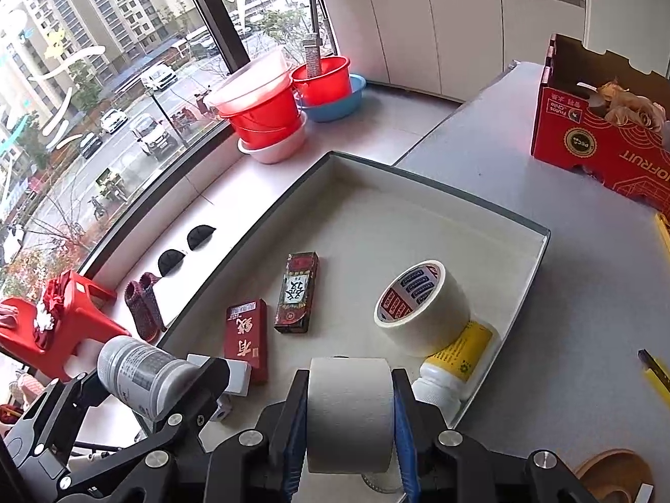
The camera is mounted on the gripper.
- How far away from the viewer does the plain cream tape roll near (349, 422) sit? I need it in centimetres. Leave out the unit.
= 11
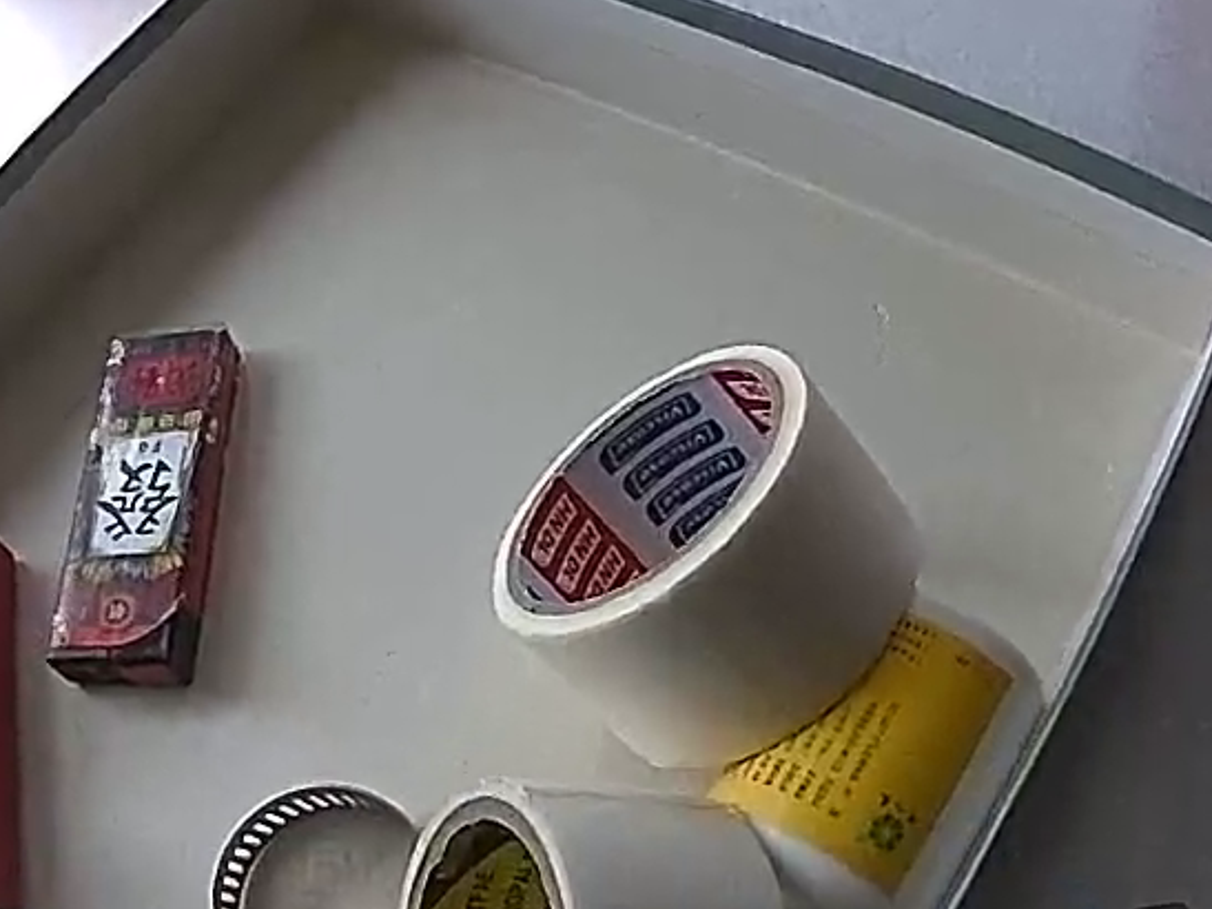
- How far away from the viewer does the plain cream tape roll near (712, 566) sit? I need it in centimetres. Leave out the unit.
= 16
